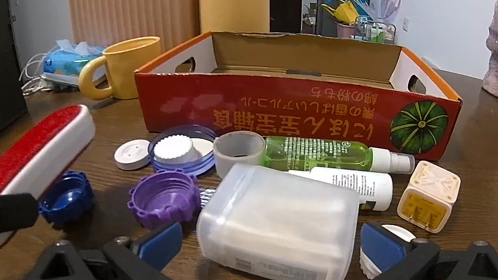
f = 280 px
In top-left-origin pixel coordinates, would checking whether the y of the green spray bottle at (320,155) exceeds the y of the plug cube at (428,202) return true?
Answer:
no
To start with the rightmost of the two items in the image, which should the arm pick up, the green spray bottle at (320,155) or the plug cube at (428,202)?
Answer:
the plug cube
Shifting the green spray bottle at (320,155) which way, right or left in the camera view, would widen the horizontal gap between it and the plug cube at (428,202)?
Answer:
left
